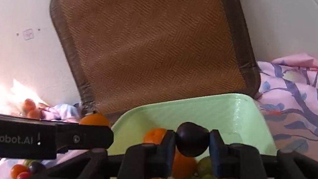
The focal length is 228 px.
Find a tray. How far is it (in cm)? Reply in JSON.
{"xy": [236, 108], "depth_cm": 29.0}
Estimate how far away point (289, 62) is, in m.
0.441
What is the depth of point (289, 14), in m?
0.438
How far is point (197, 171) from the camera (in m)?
0.210
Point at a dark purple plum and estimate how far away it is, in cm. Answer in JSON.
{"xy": [192, 139], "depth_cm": 13.0}
